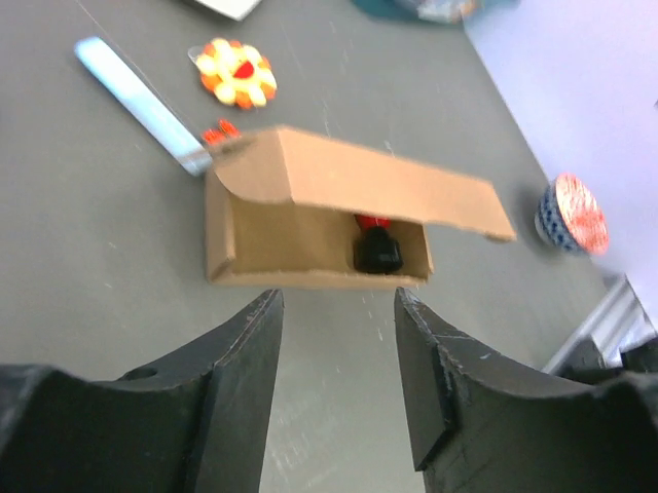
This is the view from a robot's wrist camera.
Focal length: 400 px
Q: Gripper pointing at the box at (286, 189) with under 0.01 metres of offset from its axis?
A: No
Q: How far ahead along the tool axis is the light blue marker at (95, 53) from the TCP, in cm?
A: Approx. 20.8 centimetres
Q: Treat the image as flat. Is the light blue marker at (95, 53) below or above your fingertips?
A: Above
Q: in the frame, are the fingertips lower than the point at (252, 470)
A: No
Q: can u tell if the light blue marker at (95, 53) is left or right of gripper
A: Left
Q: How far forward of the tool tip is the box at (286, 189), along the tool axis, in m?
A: Approx. 0.060 metres
